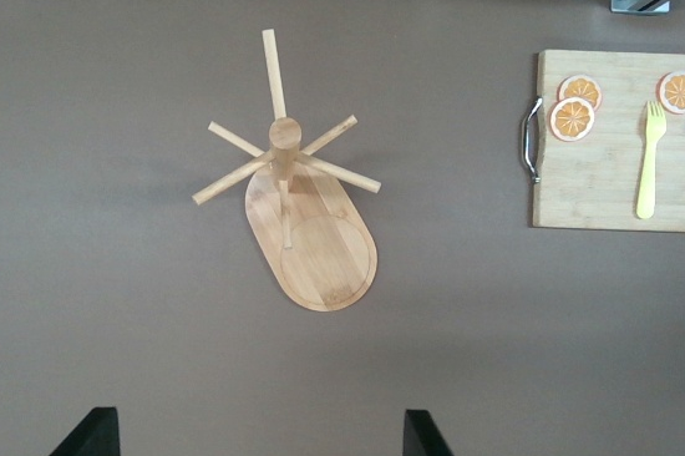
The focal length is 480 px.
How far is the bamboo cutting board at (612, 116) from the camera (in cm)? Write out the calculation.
Actual size ~ 23.7 cm
Edge pixels: (609, 228), (614, 52)
Size in pixels = sqrt((614 - 609)**2 + (228 - 52)**2) = 176 px
Depth = focal length * actual size / size in pixels = 480 * 23.7 / 176 = 64.6 cm
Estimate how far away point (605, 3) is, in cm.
65.8
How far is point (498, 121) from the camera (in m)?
0.66
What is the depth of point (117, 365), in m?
0.65
